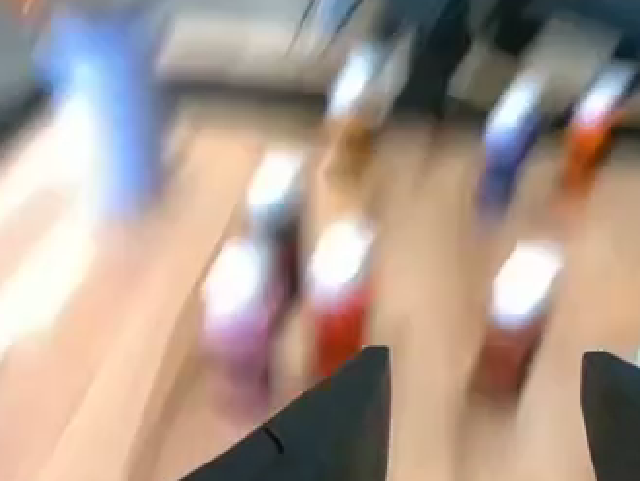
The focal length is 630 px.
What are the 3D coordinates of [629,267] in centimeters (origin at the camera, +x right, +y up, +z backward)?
(24.4, -2.1, -46.6)

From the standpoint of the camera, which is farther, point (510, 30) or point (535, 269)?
point (510, 30)

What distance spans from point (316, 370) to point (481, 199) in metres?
0.242

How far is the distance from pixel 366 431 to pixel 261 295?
0.756ft

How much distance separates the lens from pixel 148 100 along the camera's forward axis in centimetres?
47.8

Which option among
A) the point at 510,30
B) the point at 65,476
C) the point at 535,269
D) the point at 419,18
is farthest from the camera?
the point at 510,30

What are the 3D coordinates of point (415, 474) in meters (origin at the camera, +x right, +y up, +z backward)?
(0.051, -0.125, -0.330)

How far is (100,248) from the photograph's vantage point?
1.601ft

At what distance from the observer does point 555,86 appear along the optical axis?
0.716 m

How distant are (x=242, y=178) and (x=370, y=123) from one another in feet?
0.403

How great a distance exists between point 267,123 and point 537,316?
40.1cm

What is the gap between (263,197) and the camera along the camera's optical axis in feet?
1.246

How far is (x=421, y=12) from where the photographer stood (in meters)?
0.548

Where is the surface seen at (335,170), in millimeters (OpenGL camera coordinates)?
(15, 60, -555)

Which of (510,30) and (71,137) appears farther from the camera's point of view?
(510,30)

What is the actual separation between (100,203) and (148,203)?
0.122ft

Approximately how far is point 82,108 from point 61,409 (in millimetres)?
218

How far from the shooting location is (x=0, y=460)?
0.347 meters

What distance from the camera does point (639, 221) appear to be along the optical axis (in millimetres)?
517

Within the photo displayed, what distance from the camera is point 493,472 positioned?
0.329 meters

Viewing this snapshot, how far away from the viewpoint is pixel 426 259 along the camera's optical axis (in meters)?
0.476

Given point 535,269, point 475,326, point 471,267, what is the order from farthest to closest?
point 471,267 → point 475,326 → point 535,269
